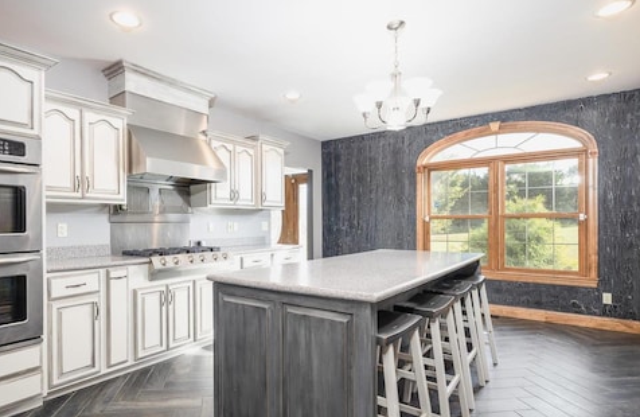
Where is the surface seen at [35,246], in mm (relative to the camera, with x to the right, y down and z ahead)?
(-1811, 244, 2297)

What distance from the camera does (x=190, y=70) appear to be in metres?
3.49

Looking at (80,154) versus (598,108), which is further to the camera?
(598,108)

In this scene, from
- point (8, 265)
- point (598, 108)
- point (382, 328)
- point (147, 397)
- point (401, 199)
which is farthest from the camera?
point (401, 199)

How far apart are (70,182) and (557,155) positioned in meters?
5.10

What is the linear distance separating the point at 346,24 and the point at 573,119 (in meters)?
3.35

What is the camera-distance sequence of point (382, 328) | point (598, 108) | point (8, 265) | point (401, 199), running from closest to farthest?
point (382, 328)
point (8, 265)
point (598, 108)
point (401, 199)

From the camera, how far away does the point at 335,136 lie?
6301 mm

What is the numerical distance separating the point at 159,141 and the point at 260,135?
1.71 metres

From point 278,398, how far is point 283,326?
0.35 metres

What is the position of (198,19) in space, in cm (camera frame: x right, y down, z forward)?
(-83, -127, 262)

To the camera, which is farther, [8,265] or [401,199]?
[401,199]

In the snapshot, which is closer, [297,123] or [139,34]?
[139,34]

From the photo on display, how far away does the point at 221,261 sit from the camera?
378cm

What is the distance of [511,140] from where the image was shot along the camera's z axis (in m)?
5.21

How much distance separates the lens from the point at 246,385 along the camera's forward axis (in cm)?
189

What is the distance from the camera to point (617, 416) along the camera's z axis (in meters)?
2.51

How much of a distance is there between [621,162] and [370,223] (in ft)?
9.69

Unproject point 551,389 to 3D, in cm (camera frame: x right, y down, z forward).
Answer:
(160, 127, 288)

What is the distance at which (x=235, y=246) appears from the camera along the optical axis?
15.9ft

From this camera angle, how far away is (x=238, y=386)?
1.92m

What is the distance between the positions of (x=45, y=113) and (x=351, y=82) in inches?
106

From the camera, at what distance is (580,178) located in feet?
15.8
